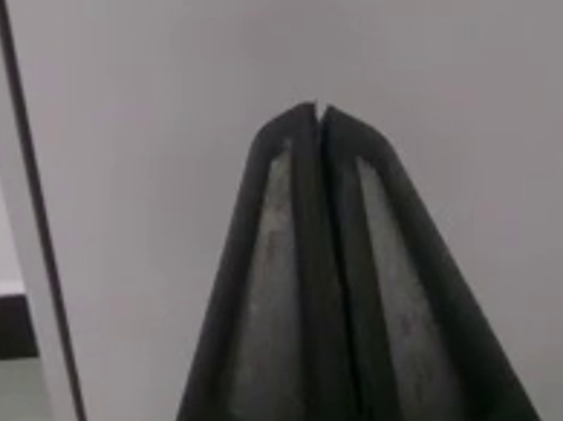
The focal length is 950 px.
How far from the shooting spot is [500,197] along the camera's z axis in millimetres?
316

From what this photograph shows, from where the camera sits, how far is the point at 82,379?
0.34m

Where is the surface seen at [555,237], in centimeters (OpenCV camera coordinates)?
(9.6, 0.9, 33.5)

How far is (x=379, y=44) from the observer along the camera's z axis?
0.27 m

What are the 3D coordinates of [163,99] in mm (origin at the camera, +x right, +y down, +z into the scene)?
(-33, -31, 262)

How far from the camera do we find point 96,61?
0.819 feet

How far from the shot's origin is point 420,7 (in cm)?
25.9

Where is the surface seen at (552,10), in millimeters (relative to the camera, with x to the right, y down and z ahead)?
(76, -57, 268)

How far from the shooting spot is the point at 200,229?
29.9cm

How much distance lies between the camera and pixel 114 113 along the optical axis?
262 millimetres

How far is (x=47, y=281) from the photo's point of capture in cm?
29.7

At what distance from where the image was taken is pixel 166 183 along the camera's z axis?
0.28 metres
